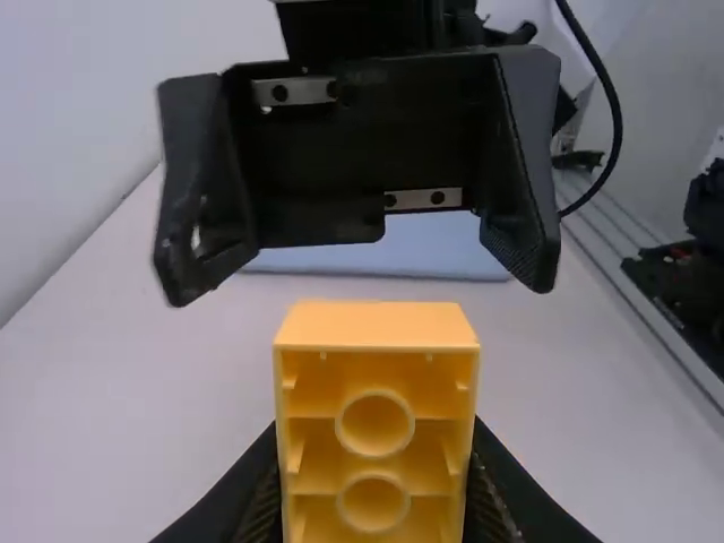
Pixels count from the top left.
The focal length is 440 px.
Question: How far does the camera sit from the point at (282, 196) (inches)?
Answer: 6.7 inches

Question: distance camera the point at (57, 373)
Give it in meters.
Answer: 0.390 meters

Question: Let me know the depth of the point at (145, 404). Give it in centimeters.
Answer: 37.2 centimeters

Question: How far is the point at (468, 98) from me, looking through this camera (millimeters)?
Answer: 150 millimeters

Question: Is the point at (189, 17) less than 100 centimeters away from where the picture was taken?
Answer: Yes

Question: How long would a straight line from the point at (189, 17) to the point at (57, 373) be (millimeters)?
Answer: 696 millimeters

